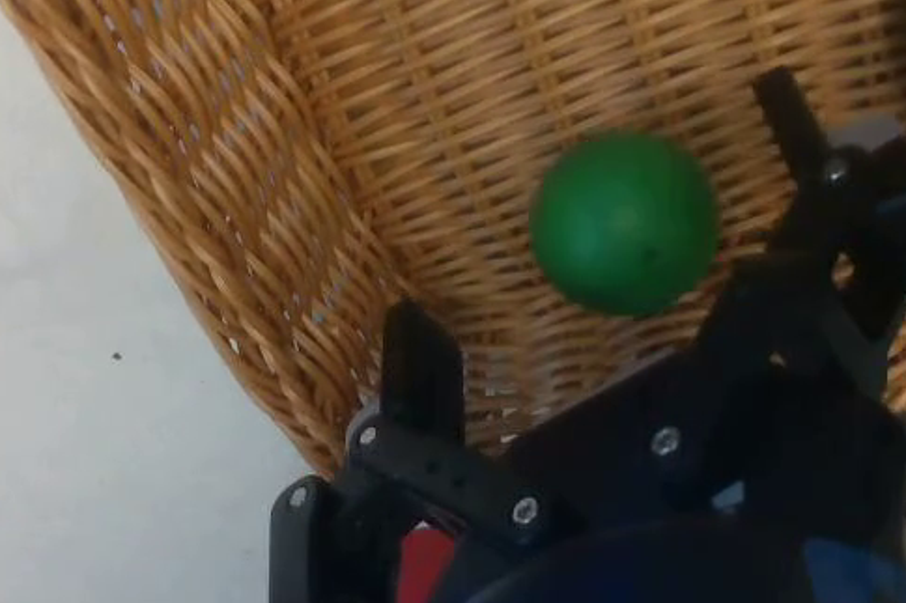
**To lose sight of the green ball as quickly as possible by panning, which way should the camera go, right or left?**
left

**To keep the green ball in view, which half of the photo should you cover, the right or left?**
left

